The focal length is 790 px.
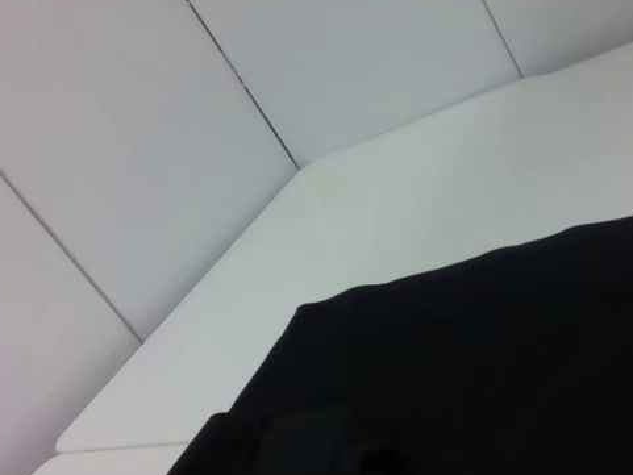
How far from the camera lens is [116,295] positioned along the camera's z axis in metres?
0.981

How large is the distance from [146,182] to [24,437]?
1.123 feet

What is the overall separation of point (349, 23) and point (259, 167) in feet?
0.842

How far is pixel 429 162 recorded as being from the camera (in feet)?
2.997

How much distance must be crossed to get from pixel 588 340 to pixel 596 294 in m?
0.044

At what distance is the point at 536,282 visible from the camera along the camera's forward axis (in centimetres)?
55.9

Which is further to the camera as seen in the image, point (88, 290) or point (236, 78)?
point (236, 78)

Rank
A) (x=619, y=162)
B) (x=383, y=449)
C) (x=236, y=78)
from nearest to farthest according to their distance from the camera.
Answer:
1. (x=383, y=449)
2. (x=619, y=162)
3. (x=236, y=78)

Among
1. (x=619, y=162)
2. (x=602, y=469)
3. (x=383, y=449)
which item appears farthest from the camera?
(x=619, y=162)

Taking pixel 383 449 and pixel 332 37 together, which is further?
pixel 332 37

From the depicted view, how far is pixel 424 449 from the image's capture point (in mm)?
481

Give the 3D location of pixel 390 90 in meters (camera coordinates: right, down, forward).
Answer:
(0.098, -0.196, 1.056)

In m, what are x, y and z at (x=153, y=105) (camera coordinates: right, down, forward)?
(-0.214, -0.173, 1.056)

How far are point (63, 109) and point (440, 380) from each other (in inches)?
24.96

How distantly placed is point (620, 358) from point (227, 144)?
773mm

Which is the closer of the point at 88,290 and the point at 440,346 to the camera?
the point at 440,346

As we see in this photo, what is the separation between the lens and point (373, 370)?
1.930 ft

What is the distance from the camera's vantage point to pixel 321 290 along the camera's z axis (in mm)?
787

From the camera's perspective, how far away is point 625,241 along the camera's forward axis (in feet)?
1.763

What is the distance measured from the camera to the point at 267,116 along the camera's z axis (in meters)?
1.176

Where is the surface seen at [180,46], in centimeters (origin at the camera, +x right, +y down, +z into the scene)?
(-18.5, -26.1, 109.9)

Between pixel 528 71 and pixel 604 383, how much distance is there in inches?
23.23

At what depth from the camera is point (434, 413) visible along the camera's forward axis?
0.504 meters
